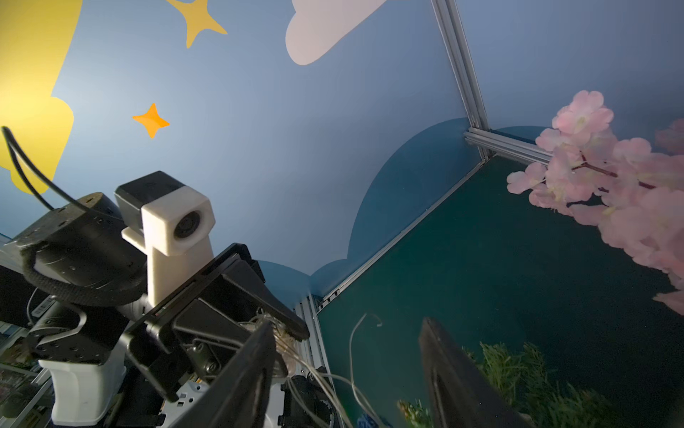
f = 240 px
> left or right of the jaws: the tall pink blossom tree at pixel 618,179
Pretty sure it's right.
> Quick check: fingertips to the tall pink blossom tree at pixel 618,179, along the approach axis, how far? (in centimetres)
Estimated 13.7 centimetres.
